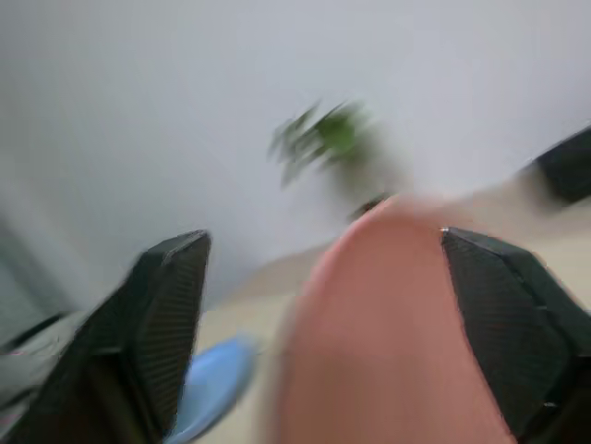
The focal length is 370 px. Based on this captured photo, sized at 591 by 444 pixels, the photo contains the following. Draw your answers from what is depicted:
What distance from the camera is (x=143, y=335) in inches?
2.38

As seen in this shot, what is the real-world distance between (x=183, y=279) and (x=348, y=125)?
0.608m

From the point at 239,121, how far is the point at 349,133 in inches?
11.41

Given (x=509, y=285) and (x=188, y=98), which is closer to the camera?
(x=509, y=285)

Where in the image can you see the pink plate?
(388,324)

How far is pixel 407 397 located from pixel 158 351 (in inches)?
1.78

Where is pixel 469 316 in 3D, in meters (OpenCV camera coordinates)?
(0.043, 0.023, 0.088)

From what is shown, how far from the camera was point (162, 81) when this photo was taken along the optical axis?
0.855m

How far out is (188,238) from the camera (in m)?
0.092

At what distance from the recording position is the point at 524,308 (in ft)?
0.219

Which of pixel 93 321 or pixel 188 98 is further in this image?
pixel 188 98

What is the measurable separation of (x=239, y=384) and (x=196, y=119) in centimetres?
60.3

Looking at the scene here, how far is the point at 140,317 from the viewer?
61mm

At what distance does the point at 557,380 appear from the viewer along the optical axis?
0.198ft

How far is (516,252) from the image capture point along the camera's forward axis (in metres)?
0.075

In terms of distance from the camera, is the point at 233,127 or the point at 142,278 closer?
the point at 142,278

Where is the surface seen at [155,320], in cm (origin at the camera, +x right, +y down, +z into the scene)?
(-2.4, 1.7, 6.4)

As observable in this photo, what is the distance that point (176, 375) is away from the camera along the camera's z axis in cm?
7.4
